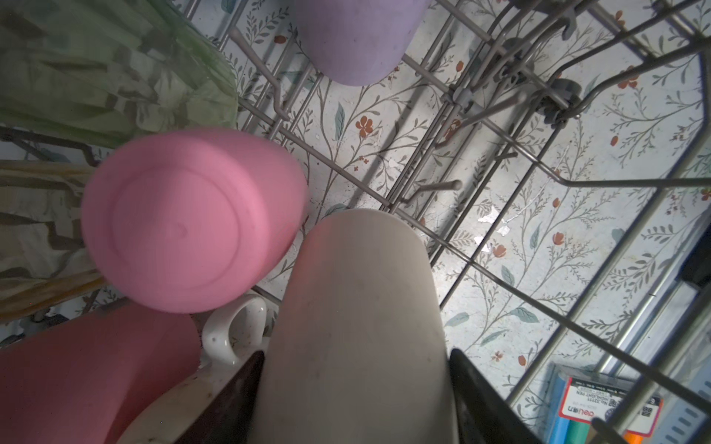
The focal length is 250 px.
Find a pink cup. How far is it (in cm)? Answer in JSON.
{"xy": [193, 202], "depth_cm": 8.1}
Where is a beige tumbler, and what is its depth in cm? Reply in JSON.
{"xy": [354, 383], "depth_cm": 6.3}
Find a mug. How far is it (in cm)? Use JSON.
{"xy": [164, 421], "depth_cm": 11.8}
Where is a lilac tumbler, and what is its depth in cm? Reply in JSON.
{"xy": [356, 36], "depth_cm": 11.9}
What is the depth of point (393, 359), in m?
0.068
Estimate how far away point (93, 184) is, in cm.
7.6
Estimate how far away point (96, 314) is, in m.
0.151
